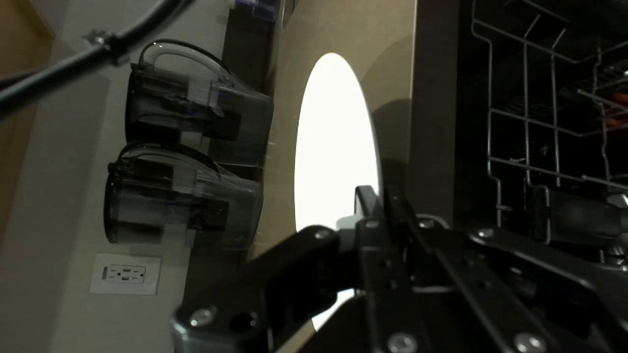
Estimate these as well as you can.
[request] I'd like the distance from the camera to the surface at column 149, row 251. (in cm) Roughly is fine.
[reply] 76 centimeters
[request] Need depth of the plate at pixel column 333, row 138 from the camera. (in cm) Roughly is fine.
[reply] 26 centimeters
[request] distance the surface at column 277, row 16 and the plate at pixel column 333, row 138
(in cm) Roughly is fine.
[reply] 69 centimeters
[request] Estimate the distance that separates the surface at column 77, row 333 and the surface at column 149, row 251. (in cm) Roughly is fine.
[reply] 19 centimeters
[request] distance from camera to the surface at column 442, row 117 (cm)? Roughly is fine.
[reply] 26 centimeters
[request] What's the camera depth reading for the surface at column 536, row 244 (cm)? Roughly is fine.
[reply] 12 centimeters
[request] What's the camera's distance to the surface at column 277, row 16 (cm)? Roughly is fine.
[reply] 84 centimeters
